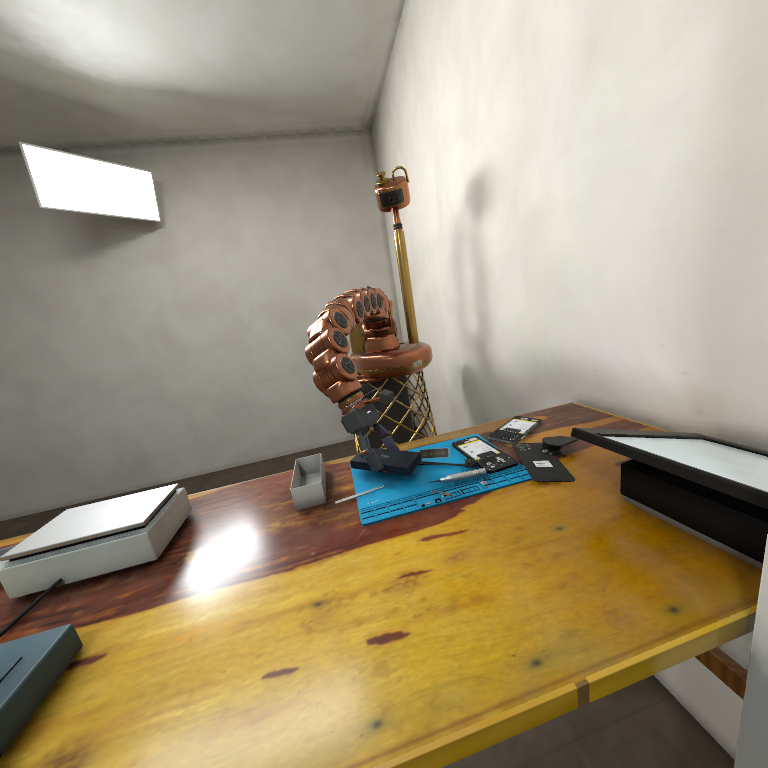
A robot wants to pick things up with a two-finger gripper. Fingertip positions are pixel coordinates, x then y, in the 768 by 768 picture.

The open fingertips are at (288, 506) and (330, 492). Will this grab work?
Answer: Yes

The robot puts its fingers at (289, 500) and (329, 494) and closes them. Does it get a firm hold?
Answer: Yes

